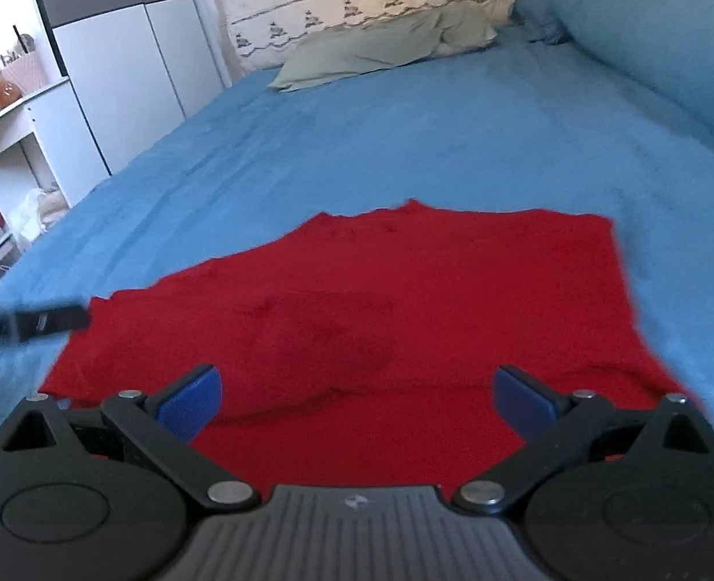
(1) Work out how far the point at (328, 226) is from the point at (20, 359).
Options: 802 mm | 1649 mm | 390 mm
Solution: 390 mm
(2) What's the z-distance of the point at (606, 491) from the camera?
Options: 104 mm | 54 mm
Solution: 54 mm
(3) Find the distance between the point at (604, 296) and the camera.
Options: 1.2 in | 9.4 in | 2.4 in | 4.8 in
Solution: 9.4 in
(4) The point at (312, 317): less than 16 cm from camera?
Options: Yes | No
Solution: No
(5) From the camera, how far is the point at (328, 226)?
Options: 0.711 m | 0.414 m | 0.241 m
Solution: 0.414 m
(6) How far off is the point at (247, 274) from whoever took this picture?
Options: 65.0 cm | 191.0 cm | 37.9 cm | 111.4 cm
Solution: 37.9 cm
